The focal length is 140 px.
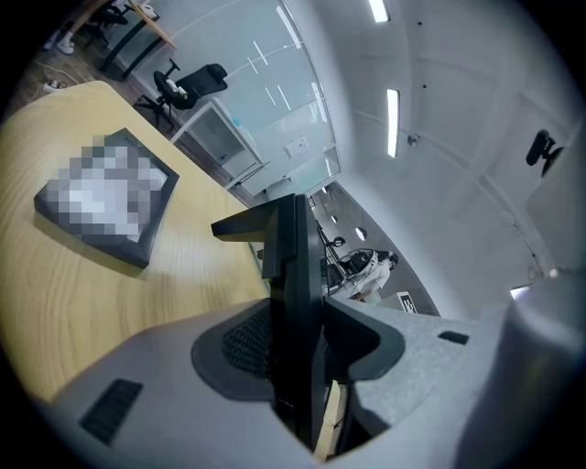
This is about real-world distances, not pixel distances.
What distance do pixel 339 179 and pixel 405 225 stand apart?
2.199 metres

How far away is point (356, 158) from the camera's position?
11.545ft

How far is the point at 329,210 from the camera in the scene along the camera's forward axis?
5.437 meters

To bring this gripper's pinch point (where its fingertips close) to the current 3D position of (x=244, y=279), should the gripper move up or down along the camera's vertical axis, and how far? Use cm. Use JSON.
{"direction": "down", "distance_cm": 2.9}

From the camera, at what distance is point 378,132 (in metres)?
2.346

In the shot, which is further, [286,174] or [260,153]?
[286,174]

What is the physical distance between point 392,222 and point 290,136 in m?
2.941

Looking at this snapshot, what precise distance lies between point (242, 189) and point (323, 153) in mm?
2103

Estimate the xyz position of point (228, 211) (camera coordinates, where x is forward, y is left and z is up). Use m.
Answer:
(0.303, 0.156, 0.052)

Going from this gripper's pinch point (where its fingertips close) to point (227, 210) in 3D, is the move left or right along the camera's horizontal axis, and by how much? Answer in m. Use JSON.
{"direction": "left", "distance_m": 0.165}

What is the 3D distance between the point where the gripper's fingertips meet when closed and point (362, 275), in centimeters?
154.6

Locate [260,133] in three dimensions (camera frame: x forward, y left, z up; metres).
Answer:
(2.161, 0.629, 1.822)

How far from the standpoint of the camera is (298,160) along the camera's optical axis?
2931mm

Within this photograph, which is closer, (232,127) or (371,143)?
(232,127)

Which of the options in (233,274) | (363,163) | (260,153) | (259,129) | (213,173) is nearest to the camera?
(233,274)

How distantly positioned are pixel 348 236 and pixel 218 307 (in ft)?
17.619

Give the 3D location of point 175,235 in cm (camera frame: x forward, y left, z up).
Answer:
(14.0, 14.8, -0.3)

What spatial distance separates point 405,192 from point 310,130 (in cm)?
258.6

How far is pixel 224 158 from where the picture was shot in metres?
2.190

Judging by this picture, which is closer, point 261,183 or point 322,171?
point 261,183

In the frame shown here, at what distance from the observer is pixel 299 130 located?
239.7cm

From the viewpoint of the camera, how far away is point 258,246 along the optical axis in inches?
12.23

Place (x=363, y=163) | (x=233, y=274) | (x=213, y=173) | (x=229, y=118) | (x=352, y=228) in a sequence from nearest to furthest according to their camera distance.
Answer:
(x=233, y=274) → (x=229, y=118) → (x=213, y=173) → (x=363, y=163) → (x=352, y=228)

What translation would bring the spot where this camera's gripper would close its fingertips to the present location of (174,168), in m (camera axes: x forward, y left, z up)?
(0.072, 0.217, 0.167)

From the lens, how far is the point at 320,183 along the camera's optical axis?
12.555 ft

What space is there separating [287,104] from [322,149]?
132.3 centimetres

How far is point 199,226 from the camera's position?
7.46 inches
